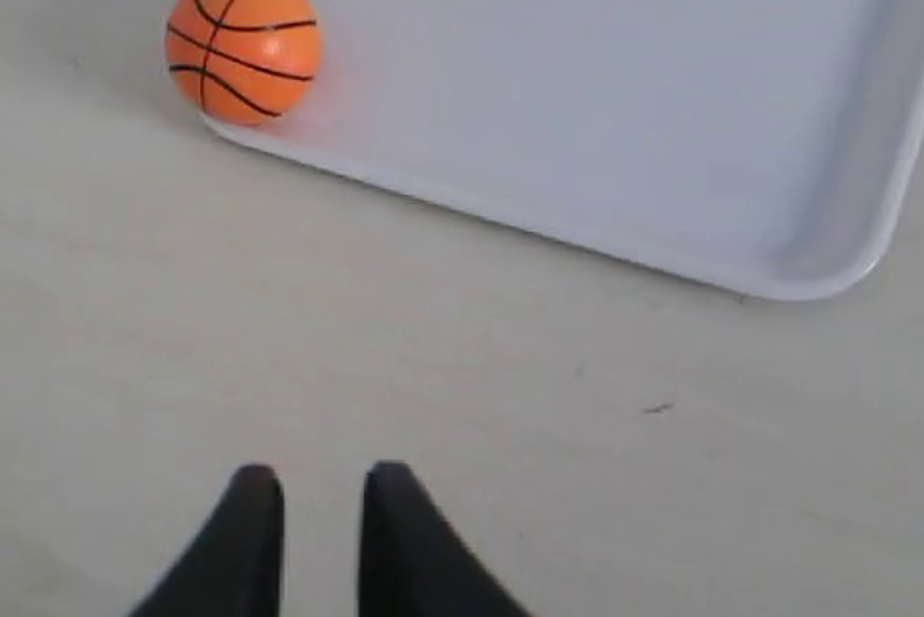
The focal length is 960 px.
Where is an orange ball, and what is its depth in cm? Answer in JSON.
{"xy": [244, 43], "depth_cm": 34.2}
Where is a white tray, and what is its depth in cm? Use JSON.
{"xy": [800, 271], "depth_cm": 31.3}
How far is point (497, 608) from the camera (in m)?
0.09
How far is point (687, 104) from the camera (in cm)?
34.5
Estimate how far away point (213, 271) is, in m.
0.38
